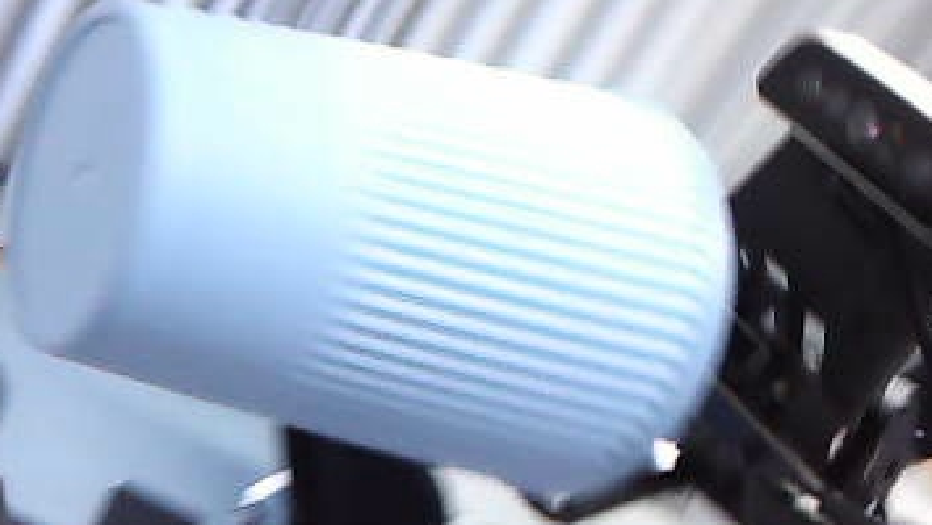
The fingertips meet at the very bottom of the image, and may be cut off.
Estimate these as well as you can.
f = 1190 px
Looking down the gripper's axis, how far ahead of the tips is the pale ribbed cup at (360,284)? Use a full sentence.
In the gripper's forward direction, the gap from the tips to the pale ribbed cup at (360,284) measures 7.9 centimeters.
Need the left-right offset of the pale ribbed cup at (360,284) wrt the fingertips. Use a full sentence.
The lateral offset of the pale ribbed cup at (360,284) from the gripper fingertips is 0.3 centimeters left.
